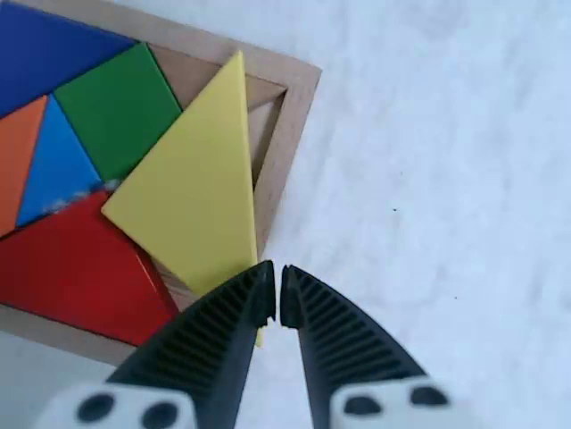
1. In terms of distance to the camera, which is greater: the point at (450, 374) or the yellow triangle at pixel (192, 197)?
The point at (450, 374)
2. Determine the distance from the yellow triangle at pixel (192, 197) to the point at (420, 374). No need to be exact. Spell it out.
Nine centimetres
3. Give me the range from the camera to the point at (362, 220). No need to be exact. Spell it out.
Fifteen centimetres
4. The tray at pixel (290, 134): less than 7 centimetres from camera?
No
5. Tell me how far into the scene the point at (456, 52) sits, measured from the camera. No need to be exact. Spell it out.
Fifteen centimetres
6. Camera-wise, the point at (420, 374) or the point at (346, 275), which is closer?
The point at (420, 374)
